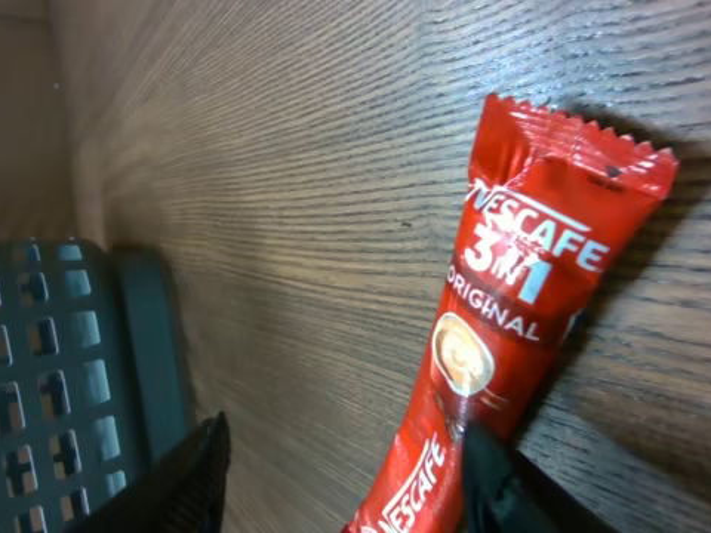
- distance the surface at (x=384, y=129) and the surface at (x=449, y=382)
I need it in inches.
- approx 2.7in
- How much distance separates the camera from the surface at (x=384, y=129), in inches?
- Its depth is about 5.2in.
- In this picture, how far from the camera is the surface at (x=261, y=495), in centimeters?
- Depth: 24.1cm.
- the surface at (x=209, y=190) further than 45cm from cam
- no
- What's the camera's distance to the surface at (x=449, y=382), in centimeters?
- About 10.6cm from the camera.
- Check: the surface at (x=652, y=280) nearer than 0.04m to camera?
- no
